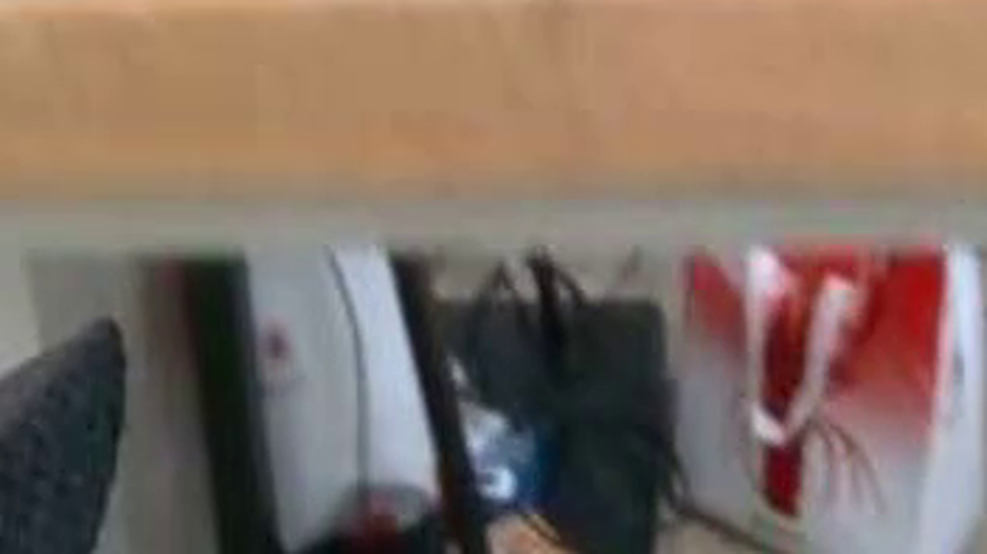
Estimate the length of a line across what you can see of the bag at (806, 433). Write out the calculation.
Actual size ≈ 33.5 cm
Edge pixels: (676, 433), (985, 433)
Size in pixels = 985 - 676 = 309 px
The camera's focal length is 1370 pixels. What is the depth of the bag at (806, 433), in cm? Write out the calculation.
Distance = focal length * actual size / size in pixels = 1370 * 33.5 / 309 = 148.5 cm
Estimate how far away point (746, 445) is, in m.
1.500
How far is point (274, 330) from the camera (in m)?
1.262
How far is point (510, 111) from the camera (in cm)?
19.0
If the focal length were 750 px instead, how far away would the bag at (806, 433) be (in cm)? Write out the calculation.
Distance = focal length * actual size / size in pixels = 750 * 33.5 / 309 = 81.3 cm
